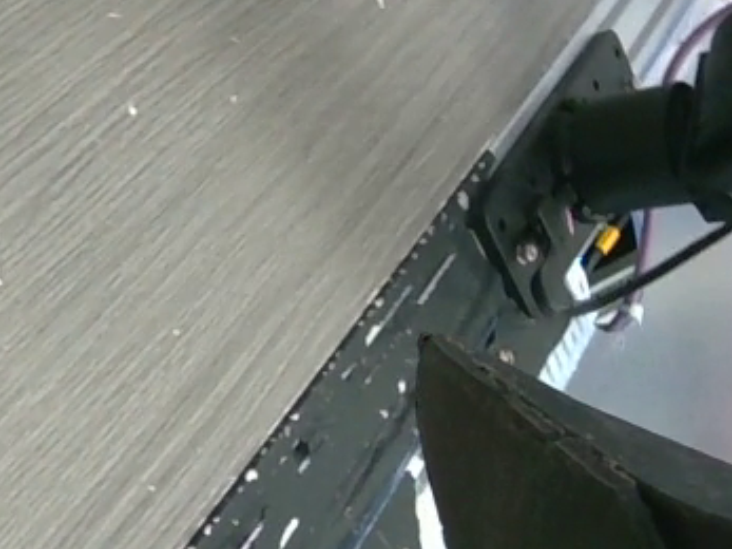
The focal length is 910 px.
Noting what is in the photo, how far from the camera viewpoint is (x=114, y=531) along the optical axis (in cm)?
28.5

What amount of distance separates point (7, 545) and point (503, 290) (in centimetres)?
28.5

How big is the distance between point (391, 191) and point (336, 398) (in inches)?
3.85

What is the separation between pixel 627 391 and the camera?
1.861 feet

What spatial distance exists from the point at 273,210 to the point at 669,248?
1.097ft

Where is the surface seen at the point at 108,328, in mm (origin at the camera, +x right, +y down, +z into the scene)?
(-84, 18, 289)

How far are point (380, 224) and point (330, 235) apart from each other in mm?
33

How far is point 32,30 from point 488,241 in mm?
254

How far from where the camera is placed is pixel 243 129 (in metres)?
0.345

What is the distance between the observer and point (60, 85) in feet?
0.920

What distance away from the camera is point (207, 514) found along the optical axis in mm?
317

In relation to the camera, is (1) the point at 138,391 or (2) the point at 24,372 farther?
(1) the point at 138,391

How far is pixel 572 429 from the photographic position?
104 millimetres

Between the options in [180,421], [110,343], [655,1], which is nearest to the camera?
[110,343]

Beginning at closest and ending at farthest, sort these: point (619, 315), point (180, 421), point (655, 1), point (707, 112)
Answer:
1. point (180, 421)
2. point (707, 112)
3. point (619, 315)
4. point (655, 1)

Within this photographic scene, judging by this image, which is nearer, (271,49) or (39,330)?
(39,330)

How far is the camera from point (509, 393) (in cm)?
11.5

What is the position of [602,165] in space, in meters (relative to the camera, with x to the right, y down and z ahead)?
(0.115, -0.055, 0.491)

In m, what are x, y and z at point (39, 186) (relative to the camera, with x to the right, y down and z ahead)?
(-0.102, -0.027, 0.272)

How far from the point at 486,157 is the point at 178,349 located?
0.723 feet

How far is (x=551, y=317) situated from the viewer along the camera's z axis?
50.1cm

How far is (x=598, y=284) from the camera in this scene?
54.6 cm

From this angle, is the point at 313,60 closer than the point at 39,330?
No
